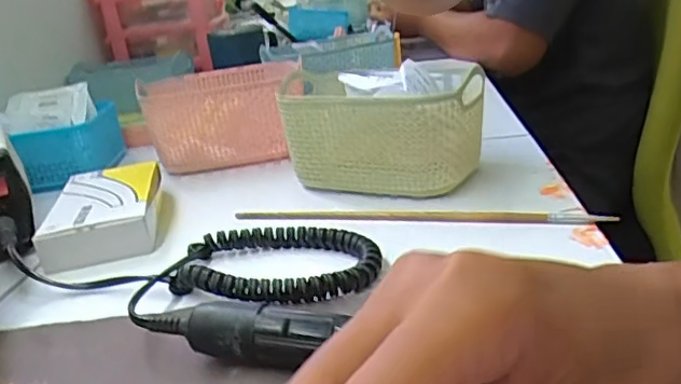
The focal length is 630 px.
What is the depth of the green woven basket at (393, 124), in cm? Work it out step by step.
Edges: (285, 136), (482, 121)
True size ≈ 17.0 cm
Size in the image = √((482 − 285)² + (136 − 121)²) = 198 px
Distance = focal length × true size ÷ size in the image = 630 × 17.0 ÷ 198 = 54.1 cm
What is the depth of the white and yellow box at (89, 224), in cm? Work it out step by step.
Edges: (34, 235), (159, 210)
True size ≈ 10.5 cm
Size in the image = √((159 − 34)² + (235 − 210)²) = 127 px
Distance = focal length × true size ÷ size in the image = 630 × 10.5 ÷ 127 = 52.1 cm
